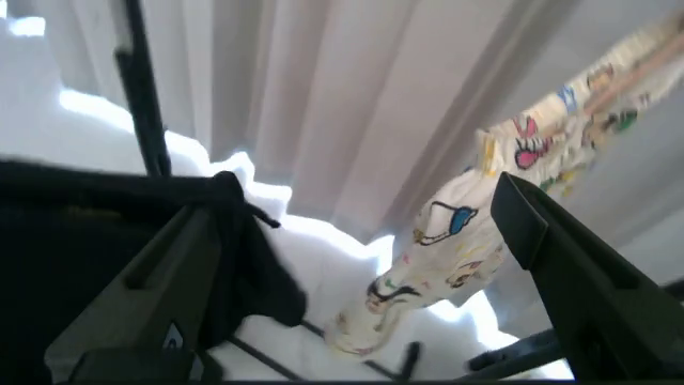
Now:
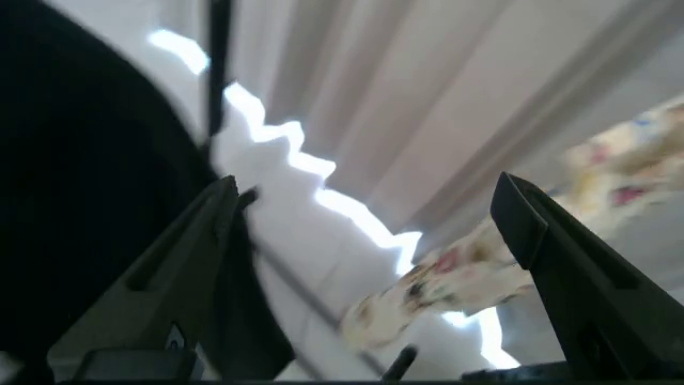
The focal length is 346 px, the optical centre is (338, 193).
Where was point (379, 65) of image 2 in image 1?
[313, 81]
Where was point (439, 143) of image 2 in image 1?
[389, 145]
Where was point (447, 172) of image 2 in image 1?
[403, 171]
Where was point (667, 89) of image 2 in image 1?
[581, 54]
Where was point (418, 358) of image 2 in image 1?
[419, 360]
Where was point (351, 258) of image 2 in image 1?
[330, 276]
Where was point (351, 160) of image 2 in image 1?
[307, 180]
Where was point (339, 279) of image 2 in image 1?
[323, 301]
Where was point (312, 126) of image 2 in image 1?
[261, 153]
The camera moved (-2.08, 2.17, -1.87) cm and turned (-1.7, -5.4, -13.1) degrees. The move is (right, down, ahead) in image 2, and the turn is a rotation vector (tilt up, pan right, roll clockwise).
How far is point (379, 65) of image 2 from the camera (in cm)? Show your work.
In image 1: (313, 81)
Lens distortion: small
Corrected for the turn = (313, 81) rotated by (1.7, 5.4, 13.1) degrees = (373, 70)
Shift in x = 373 - 379 = -6 px, too small to triangulate
Depth by eye ~ 92.4 cm
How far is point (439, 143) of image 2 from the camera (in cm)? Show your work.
In image 1: (389, 145)
Lens distortion: small
Corrected for the turn = (389, 145) rotated by (1.7, 5.4, 13.1) degrees = (434, 150)
Shift in y = 150 - 143 = 7 px, too small to triangulate
Depth by eye ~ 91.5 cm
